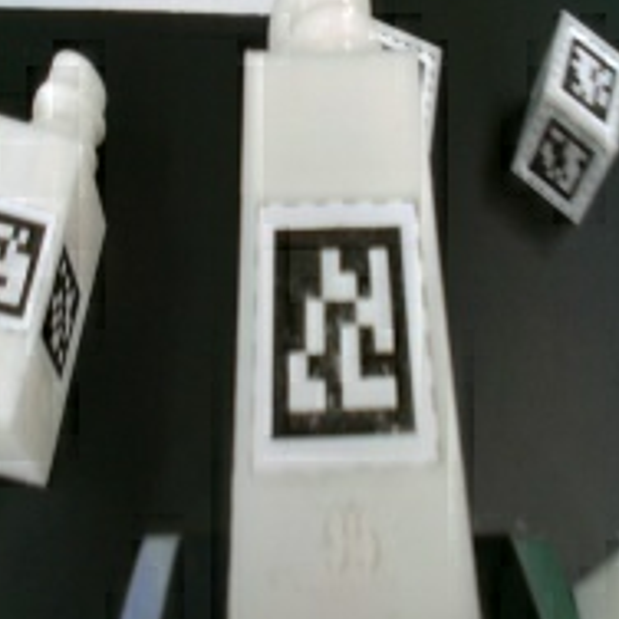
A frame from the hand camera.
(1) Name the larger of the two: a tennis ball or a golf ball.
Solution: A tennis ball is larger than a golf ball.
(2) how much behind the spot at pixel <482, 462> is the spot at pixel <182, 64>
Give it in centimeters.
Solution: ~3.8 centimeters
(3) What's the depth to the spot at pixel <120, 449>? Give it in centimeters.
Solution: ~17.8 centimeters
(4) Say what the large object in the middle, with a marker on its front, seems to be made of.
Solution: It seems to be made of off-white plastic.
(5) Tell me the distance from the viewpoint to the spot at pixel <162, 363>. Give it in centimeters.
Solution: ~18.7 centimeters
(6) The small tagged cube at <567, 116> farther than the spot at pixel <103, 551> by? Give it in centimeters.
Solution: ~3.0 centimeters
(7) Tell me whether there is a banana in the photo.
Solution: No, there isn't.
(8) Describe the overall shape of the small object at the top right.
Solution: Cube-shaped
